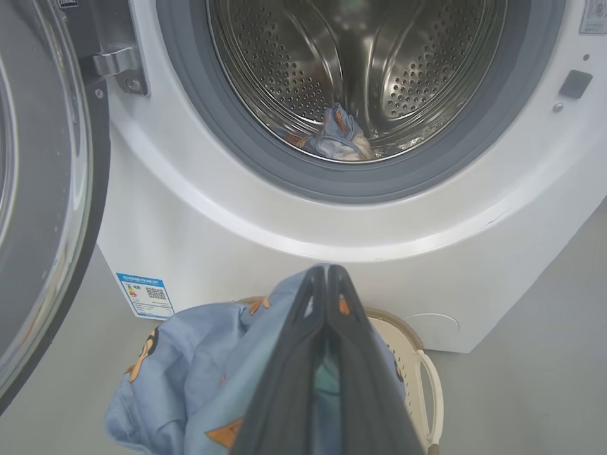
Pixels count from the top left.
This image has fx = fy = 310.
relative depth point x=203, y=34 wrt point x=48, y=59: 3.6 in
more remote of point x=511, y=380 and point x=558, y=106: point x=511, y=380
point x=81, y=68 z distance from camera: 8.9 in
point x=413, y=184 depth from viewpoint: 13.9 in
camera range to point x=453, y=302: 17.5 in
